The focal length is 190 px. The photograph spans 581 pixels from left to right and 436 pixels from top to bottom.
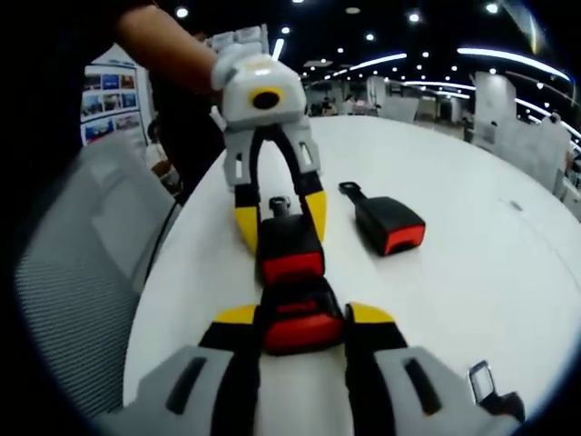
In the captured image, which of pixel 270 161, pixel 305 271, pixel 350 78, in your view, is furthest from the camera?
pixel 350 78

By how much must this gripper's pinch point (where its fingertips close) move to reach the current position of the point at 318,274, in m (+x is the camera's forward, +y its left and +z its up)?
(0.010, -0.012, 0.024)

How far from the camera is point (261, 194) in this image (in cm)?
29.6

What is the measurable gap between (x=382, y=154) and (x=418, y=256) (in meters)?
0.35

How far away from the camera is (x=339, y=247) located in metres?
0.18

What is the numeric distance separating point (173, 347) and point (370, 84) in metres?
6.87

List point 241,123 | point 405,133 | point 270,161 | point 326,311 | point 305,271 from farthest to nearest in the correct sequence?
point 405,133
point 270,161
point 241,123
point 305,271
point 326,311

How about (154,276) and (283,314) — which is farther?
(154,276)

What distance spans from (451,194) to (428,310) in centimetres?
23.5

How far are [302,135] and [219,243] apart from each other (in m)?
0.15

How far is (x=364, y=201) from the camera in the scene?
200mm

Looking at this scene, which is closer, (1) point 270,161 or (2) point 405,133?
(1) point 270,161

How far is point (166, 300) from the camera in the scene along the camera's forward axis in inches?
5.62

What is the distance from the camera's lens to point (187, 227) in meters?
0.24

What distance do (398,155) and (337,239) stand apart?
36.2 centimetres

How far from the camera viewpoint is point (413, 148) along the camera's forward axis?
1.560 feet

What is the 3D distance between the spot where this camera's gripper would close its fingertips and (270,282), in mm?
30

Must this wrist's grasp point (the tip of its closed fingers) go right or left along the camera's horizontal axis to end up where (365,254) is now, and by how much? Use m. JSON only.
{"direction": "right", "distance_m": 0.060}

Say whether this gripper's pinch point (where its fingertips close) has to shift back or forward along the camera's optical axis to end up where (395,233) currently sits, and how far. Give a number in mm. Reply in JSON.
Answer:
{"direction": "forward", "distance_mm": 22}

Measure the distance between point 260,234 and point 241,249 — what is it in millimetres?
40

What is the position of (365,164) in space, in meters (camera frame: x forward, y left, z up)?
(0.368, -0.142, 0.120)

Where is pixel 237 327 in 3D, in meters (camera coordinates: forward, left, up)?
(0.079, 0.029, -0.050)

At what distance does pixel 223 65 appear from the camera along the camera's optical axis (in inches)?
4.75

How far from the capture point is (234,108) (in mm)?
137

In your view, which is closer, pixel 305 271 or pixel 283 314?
pixel 283 314

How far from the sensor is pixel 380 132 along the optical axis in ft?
2.34

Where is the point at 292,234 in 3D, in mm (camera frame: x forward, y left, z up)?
(159, 3, -10)
